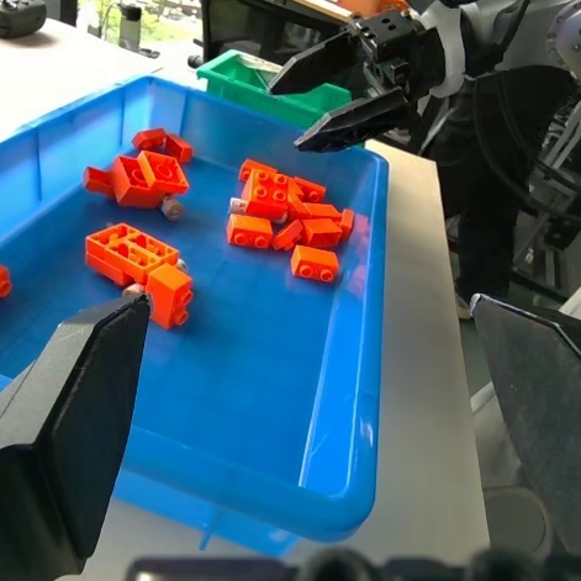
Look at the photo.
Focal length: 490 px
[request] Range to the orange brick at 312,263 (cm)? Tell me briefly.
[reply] Relative to the camera, the orange brick at 312,263 sits at a depth of 34.5 centimetres.
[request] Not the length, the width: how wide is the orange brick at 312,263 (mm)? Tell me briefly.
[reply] To fit around the orange brick at 312,263, the fingers should spread 22 millimetres.
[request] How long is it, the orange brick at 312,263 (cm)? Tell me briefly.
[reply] The actual length of the orange brick at 312,263 is close to 3.4 centimetres.
